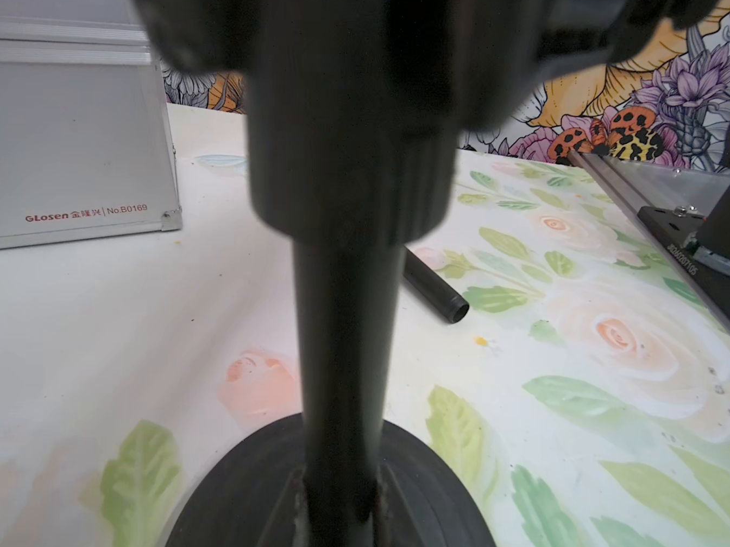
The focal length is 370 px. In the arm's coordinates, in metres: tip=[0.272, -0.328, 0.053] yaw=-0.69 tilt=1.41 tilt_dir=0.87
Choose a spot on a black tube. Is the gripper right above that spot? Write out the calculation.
Black tube: at (422, 278)
Where the gripper would land: (345, 489)
Offset right in the picture ≈ 0.058 m
Offset up in the picture ≈ 0.158 m
Picture right, in the arm's axes = (cos(yaw), sin(yaw)) = (cos(-0.69), sin(-0.69)) = (0.771, -0.637)
Picture up, in the arm's axes = (-sin(yaw), cos(yaw)) = (0.637, 0.771)
Move = offset right · picture right + offset up · picture up = 0.058 · (0.771, -0.637) + 0.158 · (0.637, 0.771) = (0.145, 0.085) m
Goal = tip + move = (0.272, -0.328) + (0.145, 0.085) = (0.417, -0.243) m
Distance to move = √(0.145² + 0.085²) = 0.168 m
Lined up (within 0.02 m)? 0.168 ≥ 0.02, so no
